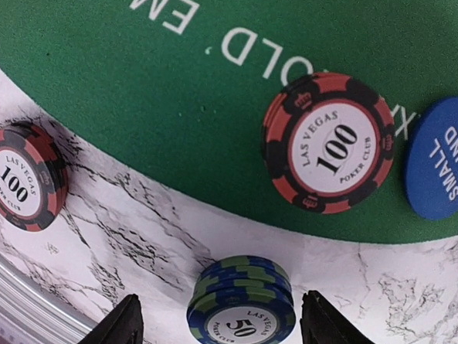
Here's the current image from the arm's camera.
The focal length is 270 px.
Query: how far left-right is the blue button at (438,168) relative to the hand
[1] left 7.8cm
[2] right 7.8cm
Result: [2]
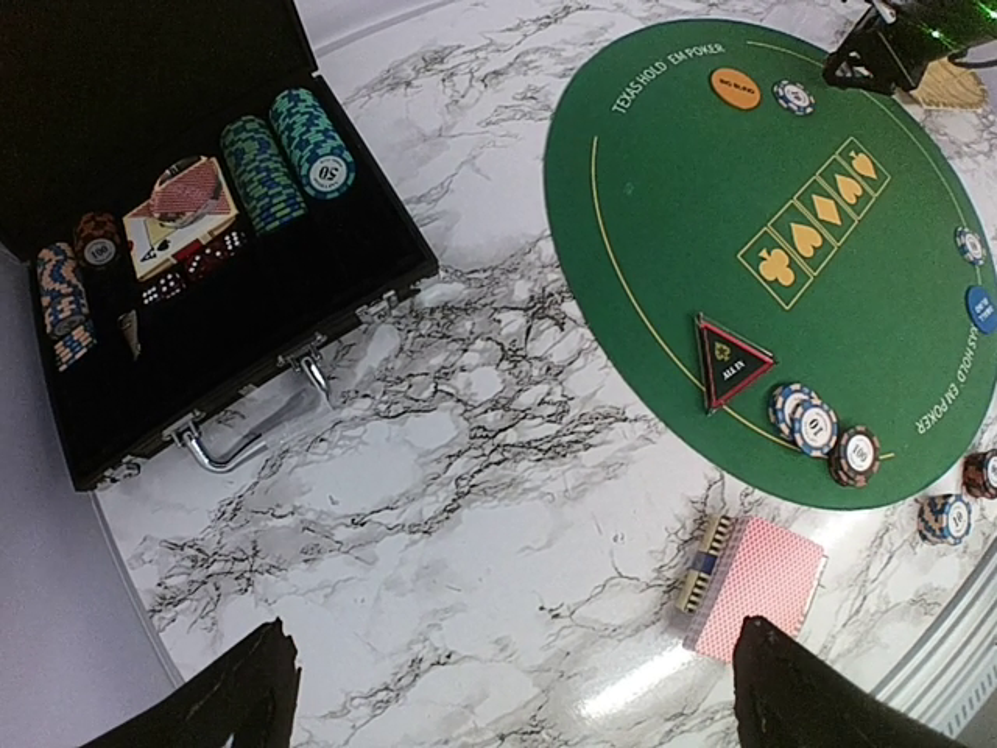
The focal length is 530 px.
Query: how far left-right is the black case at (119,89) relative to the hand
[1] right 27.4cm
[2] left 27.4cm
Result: [2]
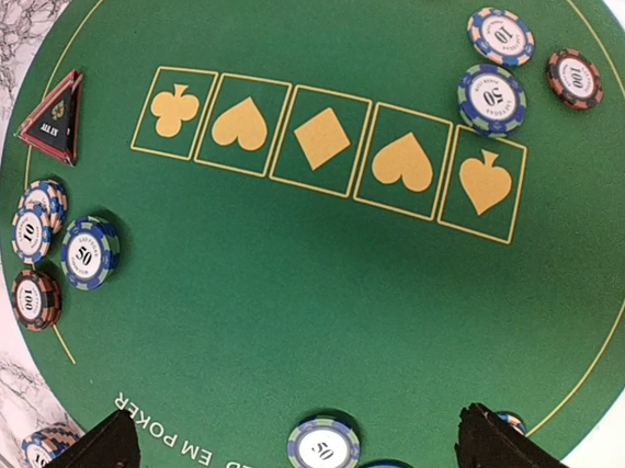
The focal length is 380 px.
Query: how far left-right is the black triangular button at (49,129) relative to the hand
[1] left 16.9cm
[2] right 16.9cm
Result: [1]
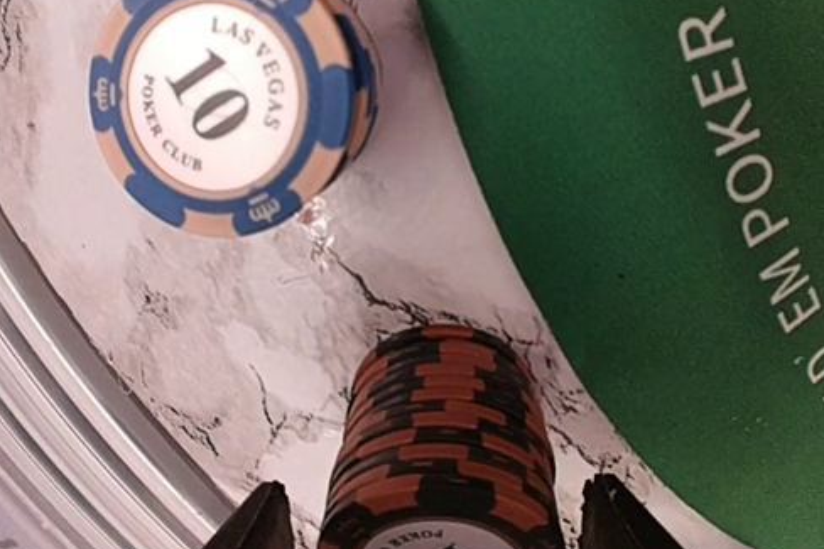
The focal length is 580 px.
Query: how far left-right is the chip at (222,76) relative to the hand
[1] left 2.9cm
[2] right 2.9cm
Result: [1]
